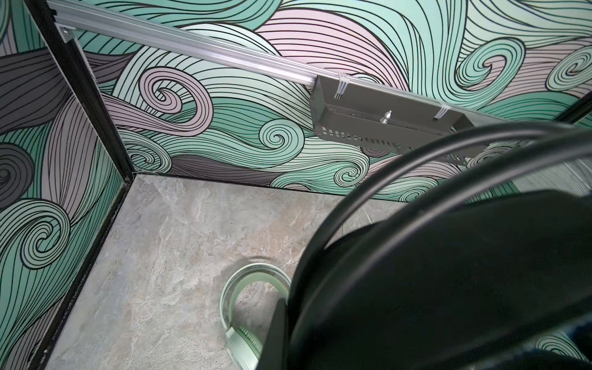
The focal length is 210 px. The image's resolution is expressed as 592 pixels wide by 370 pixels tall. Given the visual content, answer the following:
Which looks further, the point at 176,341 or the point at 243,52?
the point at 176,341

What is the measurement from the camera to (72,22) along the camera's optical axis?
36.6 cm

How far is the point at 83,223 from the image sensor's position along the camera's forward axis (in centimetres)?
51.4

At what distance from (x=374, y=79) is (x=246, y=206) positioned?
1.607 feet

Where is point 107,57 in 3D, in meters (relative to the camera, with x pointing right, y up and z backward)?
(-0.382, 0.259, -0.431)

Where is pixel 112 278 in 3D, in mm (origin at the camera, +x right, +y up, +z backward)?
(-415, -192, -480)

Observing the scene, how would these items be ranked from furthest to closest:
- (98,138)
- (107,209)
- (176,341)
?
1. (107,209)
2. (98,138)
3. (176,341)

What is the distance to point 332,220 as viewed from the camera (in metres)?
0.074

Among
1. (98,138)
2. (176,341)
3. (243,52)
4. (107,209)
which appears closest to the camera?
(243,52)

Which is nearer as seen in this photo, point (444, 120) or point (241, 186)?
point (444, 120)

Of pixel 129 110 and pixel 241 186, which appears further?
pixel 241 186

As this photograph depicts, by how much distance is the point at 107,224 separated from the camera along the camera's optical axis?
1.891ft

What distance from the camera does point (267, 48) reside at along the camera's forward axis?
435 millimetres

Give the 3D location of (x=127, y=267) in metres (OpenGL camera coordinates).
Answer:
(-0.396, -0.175, -0.500)

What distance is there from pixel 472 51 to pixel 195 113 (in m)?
0.666

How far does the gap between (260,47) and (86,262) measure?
2.092 feet

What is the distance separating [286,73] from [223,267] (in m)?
0.473

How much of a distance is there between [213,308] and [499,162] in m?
0.573

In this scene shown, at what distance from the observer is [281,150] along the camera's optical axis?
65.7 cm

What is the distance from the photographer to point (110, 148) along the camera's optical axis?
1.866 feet

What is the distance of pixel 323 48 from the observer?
17.41 inches

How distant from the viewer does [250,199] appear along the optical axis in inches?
27.26

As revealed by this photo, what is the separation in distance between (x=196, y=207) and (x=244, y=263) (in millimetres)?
218
